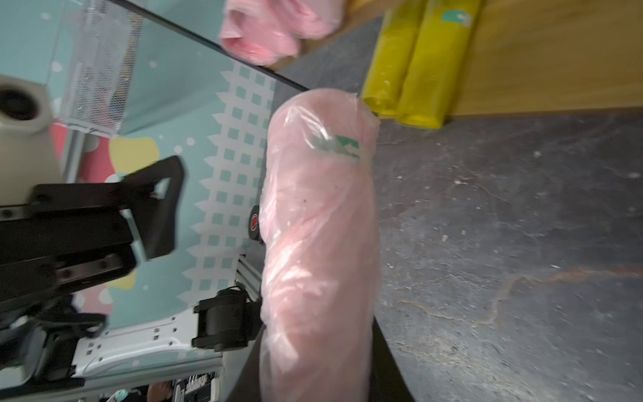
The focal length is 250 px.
is the spot at pixel (373, 130) nearer to camera compared to the spot at pixel (110, 245)
Write 1 for yes and 0 for no.
Answer: 1
Based on this photo, what's the distance between the spot at pixel (519, 81) and the spot at pixel (532, 202)?
Answer: 101 millimetres
What depth does the camera see the spot at pixel (78, 1) at?
Answer: 521 millimetres
which is nearer, the spot at pixel (532, 202) or the spot at pixel (95, 90)
Answer: The spot at pixel (532, 202)
How far is the spot at pixel (95, 90) located from the spot at pixel (78, 1)?
Answer: 255 millimetres
The spot at pixel (435, 339) — depth?
Answer: 251 millimetres
Estimate how far from the lens the spot at pixel (519, 81) is.
Answer: 218 millimetres
So how far is the spot at pixel (435, 339) from the spot at pixel (373, 130)?
Answer: 234 millimetres
